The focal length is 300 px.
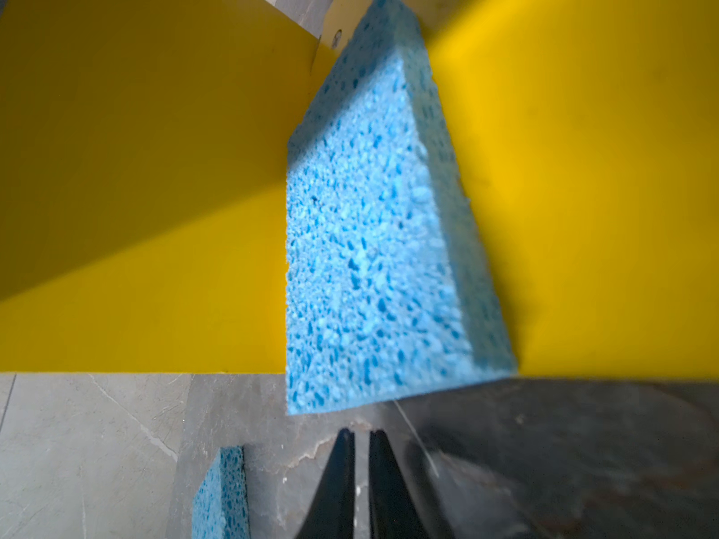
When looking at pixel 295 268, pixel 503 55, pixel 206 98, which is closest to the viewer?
pixel 503 55

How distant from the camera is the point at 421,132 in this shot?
2.82 inches

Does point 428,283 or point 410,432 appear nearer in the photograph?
point 428,283

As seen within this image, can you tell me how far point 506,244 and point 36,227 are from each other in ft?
0.451

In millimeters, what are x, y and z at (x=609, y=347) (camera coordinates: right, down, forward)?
(42, 12, 49)

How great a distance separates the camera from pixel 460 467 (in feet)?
0.257

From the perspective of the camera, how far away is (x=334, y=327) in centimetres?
8.6

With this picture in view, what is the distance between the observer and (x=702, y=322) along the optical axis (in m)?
0.042

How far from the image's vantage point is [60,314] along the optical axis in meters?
0.095

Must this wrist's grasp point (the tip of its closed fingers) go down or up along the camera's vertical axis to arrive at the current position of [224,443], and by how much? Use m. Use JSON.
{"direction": "down", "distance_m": 0.075}

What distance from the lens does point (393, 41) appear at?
83 mm

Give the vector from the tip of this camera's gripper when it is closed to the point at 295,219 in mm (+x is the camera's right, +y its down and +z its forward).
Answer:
(-27, -69, 22)

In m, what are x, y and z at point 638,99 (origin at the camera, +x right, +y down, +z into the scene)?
(0.048, -0.027, 0.051)

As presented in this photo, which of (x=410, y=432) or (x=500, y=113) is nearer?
(x=500, y=113)

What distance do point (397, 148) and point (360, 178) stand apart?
0.58 inches

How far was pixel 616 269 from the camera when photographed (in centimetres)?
5.0

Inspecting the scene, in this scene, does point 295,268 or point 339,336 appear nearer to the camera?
point 339,336

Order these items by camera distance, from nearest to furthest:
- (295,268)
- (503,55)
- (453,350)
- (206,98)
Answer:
(453,350)
(503,55)
(295,268)
(206,98)

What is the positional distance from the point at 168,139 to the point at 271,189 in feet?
0.142

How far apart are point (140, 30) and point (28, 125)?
0.058m

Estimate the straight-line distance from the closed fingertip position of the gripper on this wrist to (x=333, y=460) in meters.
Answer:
0.020

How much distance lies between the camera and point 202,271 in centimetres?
12.1

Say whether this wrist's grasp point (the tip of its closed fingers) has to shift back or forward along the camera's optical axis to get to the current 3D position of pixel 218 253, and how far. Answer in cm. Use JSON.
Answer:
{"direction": "forward", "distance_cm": 3.1}

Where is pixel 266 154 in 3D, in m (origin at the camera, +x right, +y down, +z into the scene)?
(-0.045, -0.052, 0.146)

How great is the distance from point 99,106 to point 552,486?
6.90 inches

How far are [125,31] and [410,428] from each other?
0.178m

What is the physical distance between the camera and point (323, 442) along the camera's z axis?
129mm
